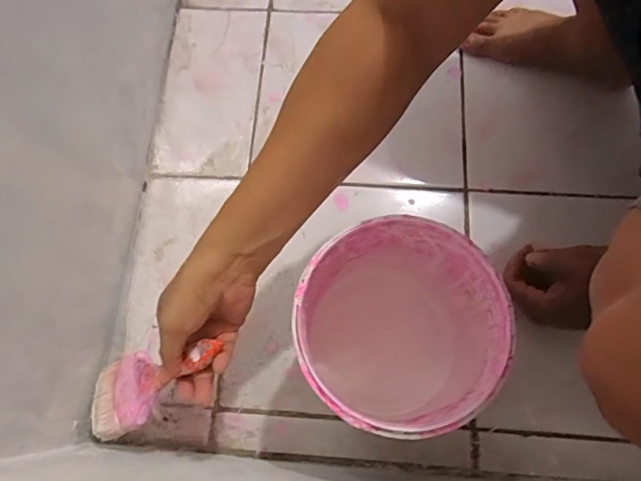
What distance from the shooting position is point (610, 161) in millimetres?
626

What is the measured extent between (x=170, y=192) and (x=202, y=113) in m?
0.136

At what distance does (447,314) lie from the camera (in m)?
0.526

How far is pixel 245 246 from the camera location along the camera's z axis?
0.389m

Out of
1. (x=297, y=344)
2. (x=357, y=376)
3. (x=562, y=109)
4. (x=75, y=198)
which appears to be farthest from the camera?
(x=562, y=109)

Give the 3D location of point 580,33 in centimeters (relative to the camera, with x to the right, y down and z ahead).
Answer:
(36.2, -28.8, 62.7)

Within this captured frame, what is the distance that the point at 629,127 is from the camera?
631mm

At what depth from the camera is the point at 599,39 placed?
62.5 cm

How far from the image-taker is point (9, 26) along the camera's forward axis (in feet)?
1.229

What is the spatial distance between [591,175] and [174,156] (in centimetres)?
58.2

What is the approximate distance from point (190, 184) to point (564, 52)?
22.11 inches

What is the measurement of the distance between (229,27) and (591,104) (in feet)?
1.834

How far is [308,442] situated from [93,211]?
0.364 m

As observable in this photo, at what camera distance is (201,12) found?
2.387 feet

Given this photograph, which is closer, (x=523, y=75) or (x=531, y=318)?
(x=531, y=318)

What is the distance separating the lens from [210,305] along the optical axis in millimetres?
387

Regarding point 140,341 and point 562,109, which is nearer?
point 140,341

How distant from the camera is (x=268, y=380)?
0.546 meters

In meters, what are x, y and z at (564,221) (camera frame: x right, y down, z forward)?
(0.327, -0.026, 0.603)

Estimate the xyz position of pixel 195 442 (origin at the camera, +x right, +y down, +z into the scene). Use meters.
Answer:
(-0.145, 0.234, 0.523)

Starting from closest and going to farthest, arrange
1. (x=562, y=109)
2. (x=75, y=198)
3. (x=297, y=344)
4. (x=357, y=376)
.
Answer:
(x=297, y=344) < (x=75, y=198) < (x=357, y=376) < (x=562, y=109)

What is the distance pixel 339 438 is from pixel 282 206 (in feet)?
0.983

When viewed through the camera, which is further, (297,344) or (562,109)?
(562,109)
